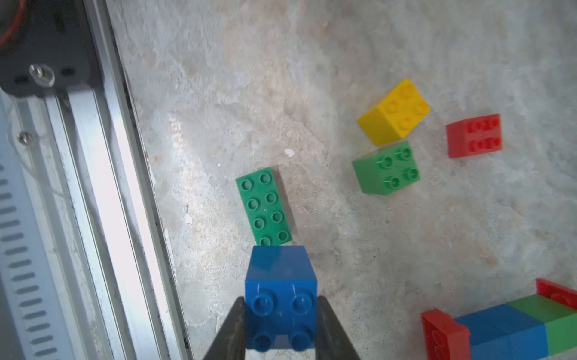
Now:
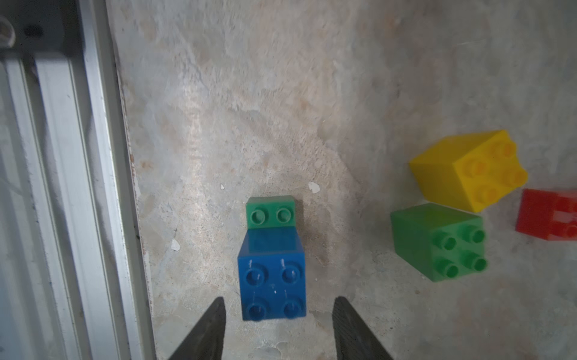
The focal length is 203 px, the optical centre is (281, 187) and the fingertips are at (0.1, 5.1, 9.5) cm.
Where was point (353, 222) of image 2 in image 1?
[325, 174]
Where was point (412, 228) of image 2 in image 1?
[364, 163]
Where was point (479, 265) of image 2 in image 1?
[413, 174]
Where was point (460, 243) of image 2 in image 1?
[396, 161]
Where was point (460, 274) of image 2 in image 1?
[402, 184]
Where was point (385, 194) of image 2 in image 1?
[344, 148]
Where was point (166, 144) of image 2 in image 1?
[171, 139]
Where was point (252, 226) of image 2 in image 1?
[243, 193]
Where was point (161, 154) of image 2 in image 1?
[168, 147]
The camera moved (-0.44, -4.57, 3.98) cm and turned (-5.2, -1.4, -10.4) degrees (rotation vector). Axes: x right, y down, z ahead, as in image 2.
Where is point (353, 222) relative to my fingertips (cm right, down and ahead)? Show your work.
Match in image 1: (325, 174)
Lens distortion: small
Corrected for the turn = (325, 174) rotated by (5.2, 1.4, 10.4) degrees = (334, 164)
Shift in y = 164 - 222 = -58 px
Pixels from centre = 164 - 187 = -23 px
Depth = (focal length × move down - pixels from centre × move ahead) / shift = (203 × (-4.57) - (-23) × 3.98) / (-58) = (-927.71 - (-91.54)) / (-58) = -836.17 / (-58) = 14.4 cm
Right of the camera ≈ 5.2 cm
Down from the camera ≈ 2.3 cm
From the fingertips = (right, down, depth) - fingertips = (5.2, 2.3, 14.4) - (0.1, 5.1, 9.5) = (5.1, -2.8, 4.9) cm
If I closed now, would that point be between the fingertips? no
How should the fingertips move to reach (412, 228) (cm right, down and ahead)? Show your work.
Match in image 1: (364, 163)
Lens distortion: small
Corrected for the turn = (364, 163) rotated by (5.2, 1.4, 10.4) degrees = (376, 160)
Shift in y = 160 - 228 = -68 px
Pixels from centre = 160 - 187 = -27 px
Depth = (focal length × move down - pixels from centre × move ahead) / shift = (203 × (-4.57) - (-27) × 3.98) / (-68) = (-927.71 - (-107.46)) / (-68) = -820.25 / (-68) = 12.1 cm
Right of the camera = (x - centre x) × depth / focal length = (412 - 281) × 12.1 / 203 = 7.8 cm
Down from the camera = (y - centre y) × depth / focal length = (228 - 187) × 12.1 / 203 = 2.4 cm
From the fingertips = (right, down, depth) - fingertips = (7.8, 2.4, 12.1) - (0.1, 5.1, 9.5) = (7.7, -2.7, 2.6) cm
If I closed now, would that point be between the fingertips? no
